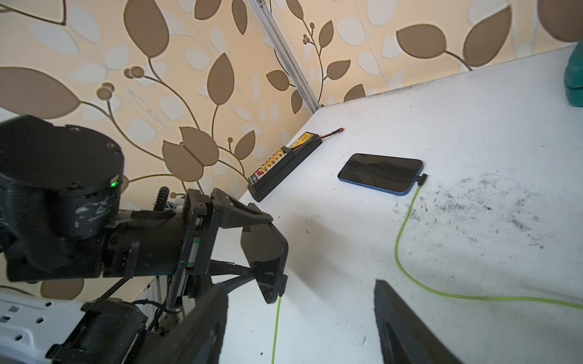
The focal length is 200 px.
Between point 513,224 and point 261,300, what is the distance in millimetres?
341

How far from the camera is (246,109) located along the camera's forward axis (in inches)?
28.23

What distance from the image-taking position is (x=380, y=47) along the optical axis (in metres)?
0.54

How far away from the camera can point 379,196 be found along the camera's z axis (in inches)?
13.58

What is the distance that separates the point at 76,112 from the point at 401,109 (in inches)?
30.09

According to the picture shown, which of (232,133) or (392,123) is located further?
(232,133)

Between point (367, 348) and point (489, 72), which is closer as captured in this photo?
point (367, 348)

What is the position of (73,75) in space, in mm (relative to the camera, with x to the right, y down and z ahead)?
(-509, -217, 463)

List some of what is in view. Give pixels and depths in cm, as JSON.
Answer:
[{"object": "small black plug", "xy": [282, 285], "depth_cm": 22.7}, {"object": "glossy black phone", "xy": [268, 255], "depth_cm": 24.7}, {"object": "angled plug", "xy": [422, 179], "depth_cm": 31.7}]

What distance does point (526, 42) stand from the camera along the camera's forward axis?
37.7cm

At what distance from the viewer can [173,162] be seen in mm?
604

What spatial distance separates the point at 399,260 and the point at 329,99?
65.5 centimetres

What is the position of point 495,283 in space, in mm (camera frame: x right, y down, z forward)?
(190, 94, 194)

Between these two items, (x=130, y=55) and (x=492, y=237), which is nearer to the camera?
(x=492, y=237)

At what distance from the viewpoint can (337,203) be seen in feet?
1.28

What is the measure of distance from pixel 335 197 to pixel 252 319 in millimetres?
242

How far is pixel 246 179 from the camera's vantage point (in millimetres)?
749

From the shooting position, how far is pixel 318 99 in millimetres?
832
